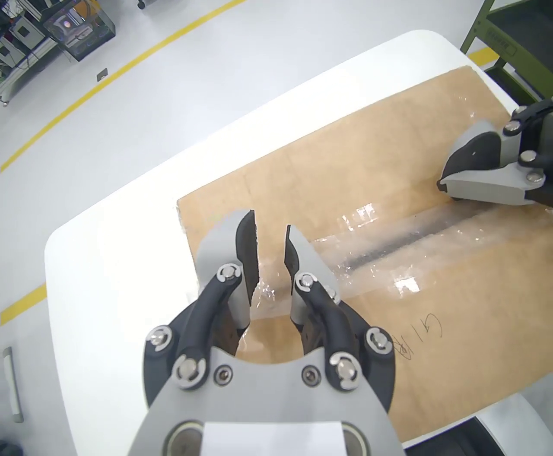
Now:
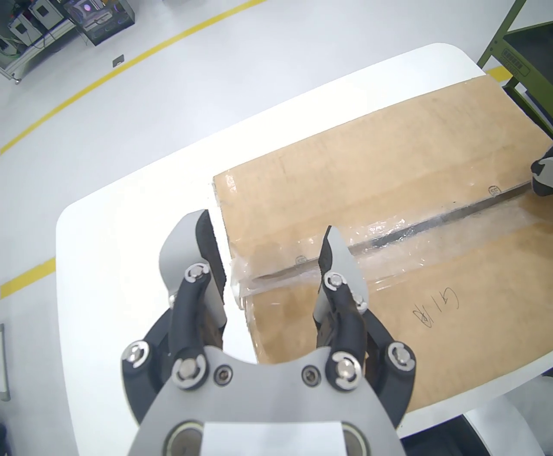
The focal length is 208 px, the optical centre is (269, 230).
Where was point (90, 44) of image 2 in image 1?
[74, 60]
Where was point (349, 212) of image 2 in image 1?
[319, 234]
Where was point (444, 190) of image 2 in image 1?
[420, 203]
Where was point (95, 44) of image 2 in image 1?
[78, 60]
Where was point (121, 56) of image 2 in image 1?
[104, 70]
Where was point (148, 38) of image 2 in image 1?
[130, 49]
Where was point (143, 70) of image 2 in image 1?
[127, 82]
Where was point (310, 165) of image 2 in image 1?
[276, 183]
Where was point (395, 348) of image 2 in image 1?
on the gripper
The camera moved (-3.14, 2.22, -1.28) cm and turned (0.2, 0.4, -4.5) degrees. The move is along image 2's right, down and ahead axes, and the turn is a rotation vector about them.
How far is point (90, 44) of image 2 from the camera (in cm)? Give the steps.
Same point in image 1: (74, 60)
Lens distortion: too large to triangulate
Depth ~ 180.9 cm
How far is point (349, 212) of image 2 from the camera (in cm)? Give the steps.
Same point in image 1: (319, 234)
Lens distortion: small
Corrected for the turn = (319, 234) rotated by (-0.2, -0.4, 4.5) degrees = (317, 239)
Disparity in x = 317 - 349 = -32 px
Pixels from centre = 317 - 269 = 48 px
Depth = (focal length * move right - pixels from centre * move ahead) / disparity = (208 * (-3.14) - 48 * (-1.28)) / (-32) = (-653.12 - (-61.44)) / (-32) = -591.68 / (-32) = 18.5 cm
